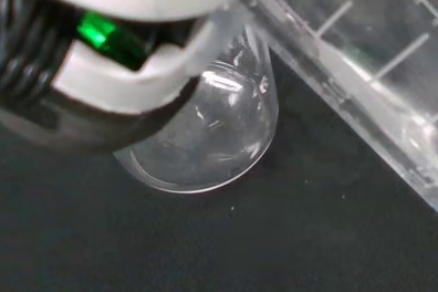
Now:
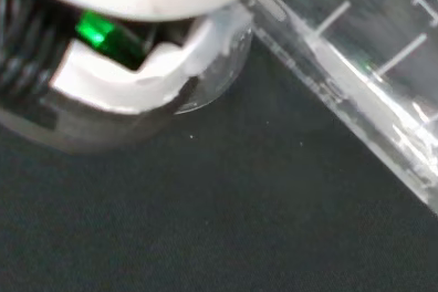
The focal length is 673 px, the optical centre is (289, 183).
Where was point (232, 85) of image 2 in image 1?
[269, 153]
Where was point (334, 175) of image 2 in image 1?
[381, 222]
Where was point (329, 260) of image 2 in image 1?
out of view
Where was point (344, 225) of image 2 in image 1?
[399, 271]
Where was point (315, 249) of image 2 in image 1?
out of view
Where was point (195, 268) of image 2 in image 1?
out of view
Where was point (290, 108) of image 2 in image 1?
[328, 165]
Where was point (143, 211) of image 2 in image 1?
[191, 285]
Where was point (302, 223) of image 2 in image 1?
[353, 276]
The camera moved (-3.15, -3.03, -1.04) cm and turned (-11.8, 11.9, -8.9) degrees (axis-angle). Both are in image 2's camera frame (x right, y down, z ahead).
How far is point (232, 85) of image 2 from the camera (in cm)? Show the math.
Same point in image 1: (269, 153)
Lens distortion: small
Corrected for the turn = (269, 153) rotated by (11.8, -11.9, 8.9) degrees = (140, -6)
Shift in x = 140 - 232 = -92 px
Pixels from centre = 140 - 289 = -149 px
Depth = (focal length * move right - pixels from centre * move ahead) / shift = (673 * (-3.15) - (-149) * (-1.04)) / (-92) = (-2119.95 - 154.96) / (-92) = -2274.91 / (-92) = 24.7 cm
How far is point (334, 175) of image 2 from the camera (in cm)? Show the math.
Same point in image 1: (381, 222)
Lens distortion: small
Corrected for the turn = (381, 222) rotated by (11.8, -11.9, 8.9) degrees = (245, 86)
Shift in x = 245 - 334 = -89 px
Pixels from centre = 245 - 289 = -44 px
Depth = (focal length * move right - pixels from centre * move ahead) / shift = (673 * (-3.15) - (-44) * (-1.04)) / (-89) = (-2119.95 - 45.76) / (-89) = -2165.71 / (-89) = 24.3 cm
